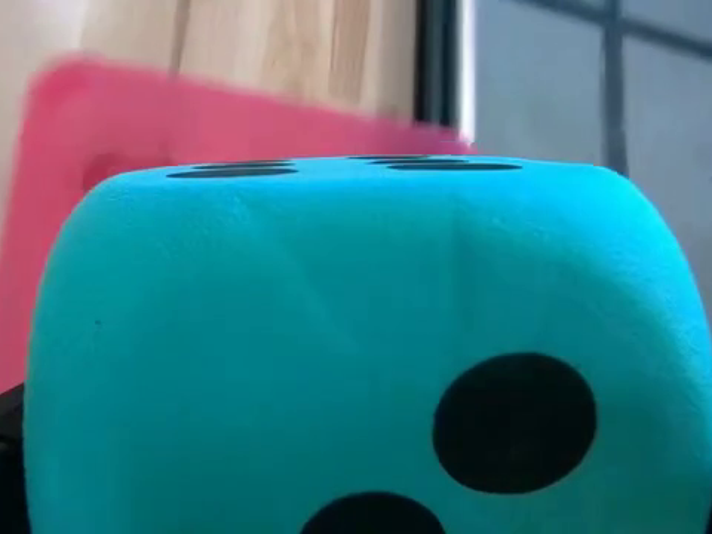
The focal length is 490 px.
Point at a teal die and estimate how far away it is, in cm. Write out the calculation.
Pixel: (374, 343)
Edge pixels: (31, 344), (709, 344)
Apparent size = 709 - 31 = 678 px
Physical size ≈ 7.6 cm
Distance = focal length × physical size / apparent size = 490 × 7.6 / 678 = 5.5 cm
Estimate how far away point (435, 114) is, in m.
0.274
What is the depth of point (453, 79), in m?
0.278
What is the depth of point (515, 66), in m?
1.378
